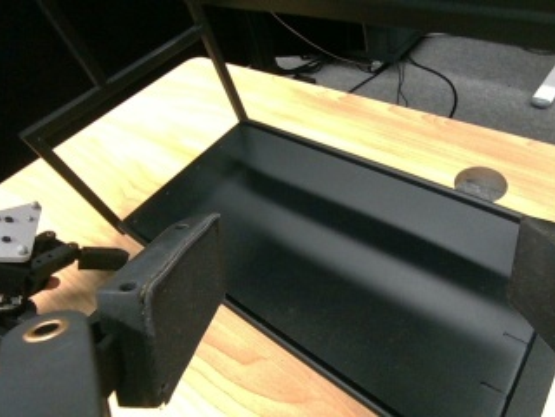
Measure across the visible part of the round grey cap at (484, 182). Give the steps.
Actual span ≈ 4.6 cm
Edge pixels: (458, 174), (507, 190)
Span in pixels = √((507 − 458)² + (190 − 174)²) = 52 px
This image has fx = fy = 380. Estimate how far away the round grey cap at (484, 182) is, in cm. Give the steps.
Depth = focal length × actual span / span in pixels = 380 × 4.6 / 52 = 33.6 cm
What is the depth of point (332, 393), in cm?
24.8
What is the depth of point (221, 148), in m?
0.429
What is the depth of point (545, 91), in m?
1.454
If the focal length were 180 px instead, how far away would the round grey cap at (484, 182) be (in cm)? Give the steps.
Depth = focal length × actual span / span in pixels = 180 × 4.6 / 52 = 15.9 cm
